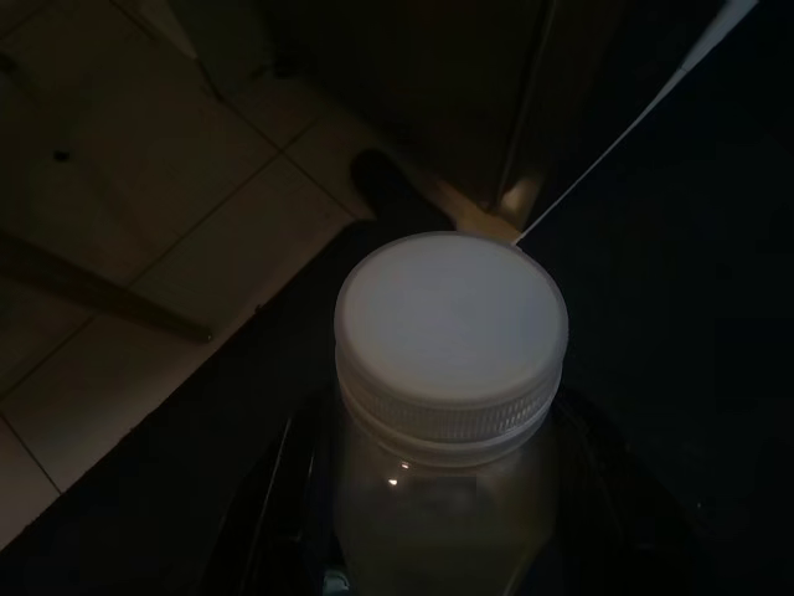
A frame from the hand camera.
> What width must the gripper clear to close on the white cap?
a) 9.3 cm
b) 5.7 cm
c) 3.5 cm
c)
